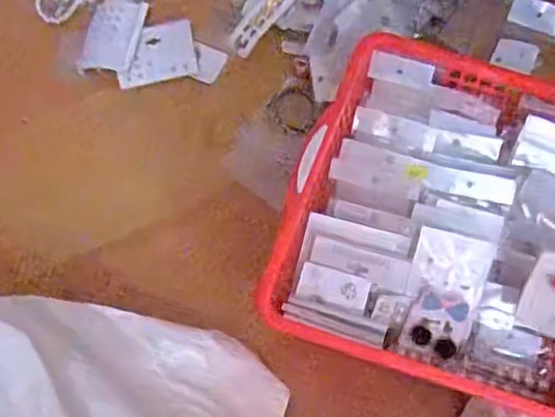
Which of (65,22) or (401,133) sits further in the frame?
(65,22)

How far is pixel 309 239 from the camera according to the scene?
0.558 meters

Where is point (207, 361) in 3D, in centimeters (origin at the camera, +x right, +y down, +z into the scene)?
(-5.6, 12.5, 53.7)

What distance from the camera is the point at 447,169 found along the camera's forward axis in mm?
591

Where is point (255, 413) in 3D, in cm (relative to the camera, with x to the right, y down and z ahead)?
(-1.8, 16.8, 53.8)

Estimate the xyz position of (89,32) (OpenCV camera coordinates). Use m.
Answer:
(-0.200, -0.187, 0.728)

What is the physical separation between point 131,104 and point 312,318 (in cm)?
31.2

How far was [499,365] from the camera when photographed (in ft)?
1.831

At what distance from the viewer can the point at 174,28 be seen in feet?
2.358

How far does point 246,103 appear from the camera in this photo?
692mm

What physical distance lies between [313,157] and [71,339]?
0.792ft

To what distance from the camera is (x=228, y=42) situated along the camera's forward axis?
0.715 metres

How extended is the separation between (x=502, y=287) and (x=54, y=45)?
51.7 centimetres

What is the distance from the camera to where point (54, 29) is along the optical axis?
2.381ft

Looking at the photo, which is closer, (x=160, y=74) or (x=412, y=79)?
(x=412, y=79)

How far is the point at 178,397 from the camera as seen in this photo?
19.98 inches

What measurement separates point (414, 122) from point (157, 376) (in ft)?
1.063

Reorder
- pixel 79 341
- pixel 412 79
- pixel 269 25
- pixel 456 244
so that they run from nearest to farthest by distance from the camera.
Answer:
pixel 79 341
pixel 456 244
pixel 412 79
pixel 269 25

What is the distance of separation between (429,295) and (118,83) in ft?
1.278

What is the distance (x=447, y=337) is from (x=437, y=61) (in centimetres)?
25.7

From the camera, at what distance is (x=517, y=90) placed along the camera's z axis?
1.979 feet

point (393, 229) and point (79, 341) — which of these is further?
point (393, 229)

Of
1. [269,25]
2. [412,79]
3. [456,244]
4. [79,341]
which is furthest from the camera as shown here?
[269,25]
